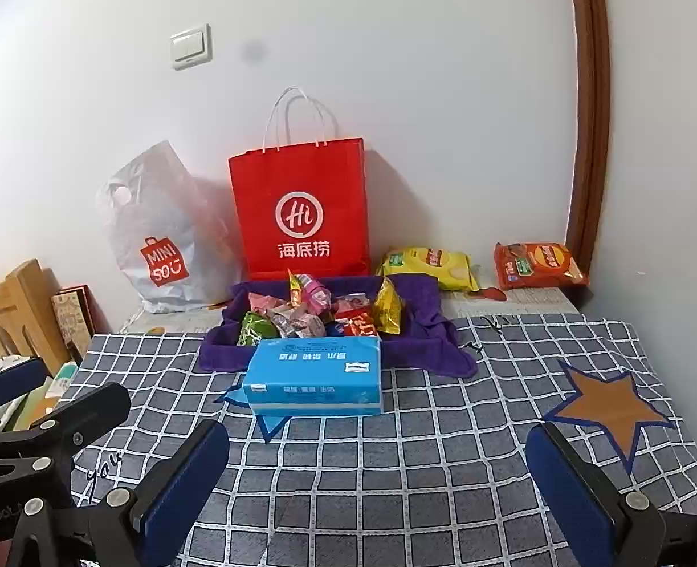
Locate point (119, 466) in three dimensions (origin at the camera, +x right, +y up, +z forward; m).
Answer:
(-0.282, -0.206, 0.314)

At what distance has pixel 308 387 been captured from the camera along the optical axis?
363mm

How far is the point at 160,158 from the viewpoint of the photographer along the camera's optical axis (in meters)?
0.516

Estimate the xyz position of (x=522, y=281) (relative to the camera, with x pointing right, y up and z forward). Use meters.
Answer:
(0.333, 0.010, 0.619)

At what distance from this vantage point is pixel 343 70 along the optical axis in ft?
1.879

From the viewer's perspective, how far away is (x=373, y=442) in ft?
1.133

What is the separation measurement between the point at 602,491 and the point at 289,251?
1.988 feet

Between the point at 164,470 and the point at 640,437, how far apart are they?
1.468 feet

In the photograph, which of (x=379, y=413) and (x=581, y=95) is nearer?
(x=379, y=413)

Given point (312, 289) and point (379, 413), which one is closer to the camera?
point (379, 413)

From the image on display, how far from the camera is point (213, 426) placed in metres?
0.097

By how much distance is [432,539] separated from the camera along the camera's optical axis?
0.777 ft

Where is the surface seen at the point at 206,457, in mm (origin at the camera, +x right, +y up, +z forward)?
(-43, -49, 88)

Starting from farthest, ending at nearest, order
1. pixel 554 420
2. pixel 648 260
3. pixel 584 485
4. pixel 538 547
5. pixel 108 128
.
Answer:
pixel 108 128
pixel 648 260
pixel 554 420
pixel 538 547
pixel 584 485

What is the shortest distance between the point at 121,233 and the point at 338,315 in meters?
0.453

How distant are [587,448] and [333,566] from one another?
28.4 centimetres

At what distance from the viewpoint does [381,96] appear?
595 millimetres

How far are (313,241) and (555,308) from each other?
1.470ft

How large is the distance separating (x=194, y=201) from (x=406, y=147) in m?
0.404

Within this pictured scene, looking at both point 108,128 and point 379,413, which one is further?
point 108,128

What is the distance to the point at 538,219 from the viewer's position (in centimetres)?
68.2

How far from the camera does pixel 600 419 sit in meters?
0.310

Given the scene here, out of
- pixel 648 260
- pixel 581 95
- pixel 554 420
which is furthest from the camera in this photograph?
pixel 581 95
